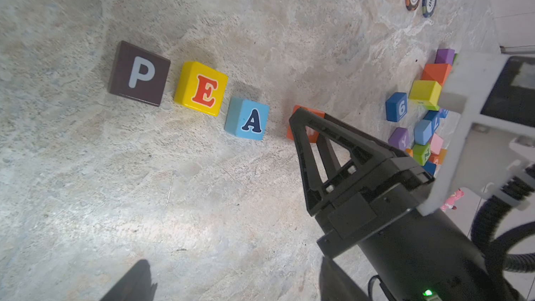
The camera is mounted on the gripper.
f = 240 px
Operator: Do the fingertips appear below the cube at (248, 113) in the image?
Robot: Yes.
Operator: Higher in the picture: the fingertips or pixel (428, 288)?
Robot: The fingertips.
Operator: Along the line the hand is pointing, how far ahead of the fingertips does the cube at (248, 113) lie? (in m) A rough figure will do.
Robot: Approx. 0.11 m.
